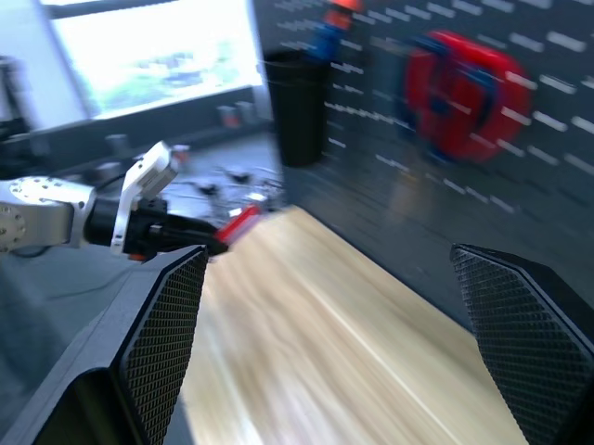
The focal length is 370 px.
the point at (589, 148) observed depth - 224 millimeters
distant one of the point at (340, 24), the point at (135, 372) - The point at (340, 24)
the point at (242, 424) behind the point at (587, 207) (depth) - 101 millimeters
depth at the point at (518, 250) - 297 millimeters
